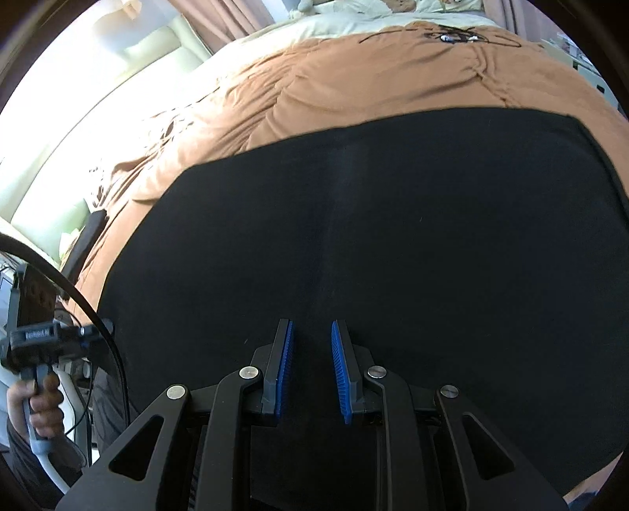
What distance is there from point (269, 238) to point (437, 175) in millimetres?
125

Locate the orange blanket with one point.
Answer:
[354,79]

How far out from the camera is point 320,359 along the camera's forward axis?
12.4 cm

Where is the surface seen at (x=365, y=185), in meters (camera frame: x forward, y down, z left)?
(0.161, -0.055, -0.037)

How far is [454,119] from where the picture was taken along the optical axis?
0.511 feet

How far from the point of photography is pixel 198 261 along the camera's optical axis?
0.615ft

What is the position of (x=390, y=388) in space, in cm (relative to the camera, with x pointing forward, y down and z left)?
(7.4, 4.2, -2.7)

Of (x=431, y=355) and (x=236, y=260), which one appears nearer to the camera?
(x=431, y=355)

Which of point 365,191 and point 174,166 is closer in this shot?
point 365,191

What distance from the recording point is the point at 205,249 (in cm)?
19.0

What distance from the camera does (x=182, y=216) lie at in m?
0.223

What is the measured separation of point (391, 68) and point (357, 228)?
26.3cm

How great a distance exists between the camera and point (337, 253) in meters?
0.149

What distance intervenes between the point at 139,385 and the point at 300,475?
0.156 m

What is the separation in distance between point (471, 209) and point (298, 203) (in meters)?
0.119

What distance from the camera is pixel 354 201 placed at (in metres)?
0.159

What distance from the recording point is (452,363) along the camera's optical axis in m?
0.101

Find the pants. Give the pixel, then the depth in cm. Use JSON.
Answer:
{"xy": [374, 220], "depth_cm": 14.8}

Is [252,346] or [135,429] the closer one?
[135,429]
